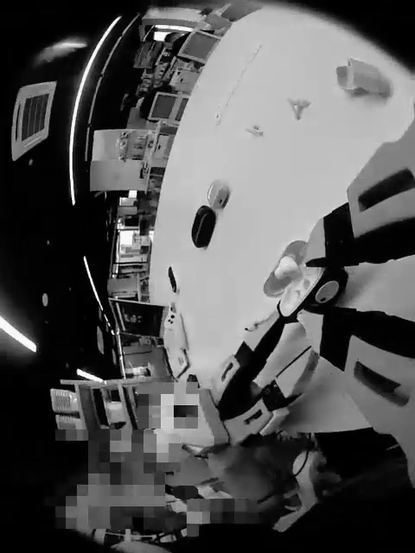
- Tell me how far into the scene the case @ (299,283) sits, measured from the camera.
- Estimated at 5.3 inches.
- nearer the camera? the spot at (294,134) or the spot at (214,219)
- The spot at (294,134) is closest.
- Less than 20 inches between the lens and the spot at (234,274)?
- Yes
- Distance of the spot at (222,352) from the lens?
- Estimated at 13.8 inches.
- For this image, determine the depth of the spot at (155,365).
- 40.0 inches from the camera.
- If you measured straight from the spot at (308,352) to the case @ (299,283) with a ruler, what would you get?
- About 2.2 inches apart.
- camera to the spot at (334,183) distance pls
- 4.9 inches.
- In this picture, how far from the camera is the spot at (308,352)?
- The depth is 4.8 inches.
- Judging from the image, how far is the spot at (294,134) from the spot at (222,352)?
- approx 15.1 inches
